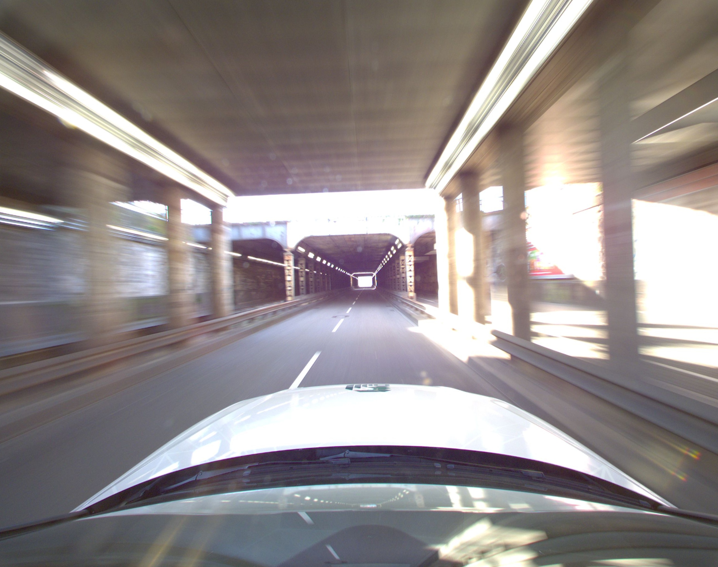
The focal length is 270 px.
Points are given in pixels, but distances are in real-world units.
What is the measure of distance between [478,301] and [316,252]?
19.6m

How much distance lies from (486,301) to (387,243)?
53.9 feet

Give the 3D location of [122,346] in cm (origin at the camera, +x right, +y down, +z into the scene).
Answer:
(-429, 113, 478)

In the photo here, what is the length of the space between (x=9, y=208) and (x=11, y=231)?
0.89 metres

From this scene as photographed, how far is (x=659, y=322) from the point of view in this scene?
2.80 m

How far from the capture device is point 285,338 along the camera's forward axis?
8255mm

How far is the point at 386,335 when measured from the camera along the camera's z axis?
798cm

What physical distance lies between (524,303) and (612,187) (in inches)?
92.8

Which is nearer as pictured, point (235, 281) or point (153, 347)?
point (153, 347)

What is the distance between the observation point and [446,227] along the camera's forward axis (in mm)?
8748

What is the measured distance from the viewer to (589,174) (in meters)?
2.92

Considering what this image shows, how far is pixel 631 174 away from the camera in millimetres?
2675

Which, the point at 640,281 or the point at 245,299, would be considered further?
the point at 245,299

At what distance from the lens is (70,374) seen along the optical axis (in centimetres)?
393

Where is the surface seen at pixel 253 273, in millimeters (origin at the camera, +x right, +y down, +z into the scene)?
(-10773, -818, 26130)

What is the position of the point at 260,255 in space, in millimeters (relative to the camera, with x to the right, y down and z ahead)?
(-9823, -2492, 25530)

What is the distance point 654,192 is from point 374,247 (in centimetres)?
2123

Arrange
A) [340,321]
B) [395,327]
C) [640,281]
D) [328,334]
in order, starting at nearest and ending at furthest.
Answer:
[640,281] < [328,334] < [395,327] < [340,321]

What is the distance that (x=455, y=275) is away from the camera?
28.7 ft

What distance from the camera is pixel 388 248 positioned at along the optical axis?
2495cm

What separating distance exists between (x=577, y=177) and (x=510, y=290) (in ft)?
7.28

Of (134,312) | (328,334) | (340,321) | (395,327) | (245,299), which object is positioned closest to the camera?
(328,334)

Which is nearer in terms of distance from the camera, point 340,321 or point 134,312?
point 340,321
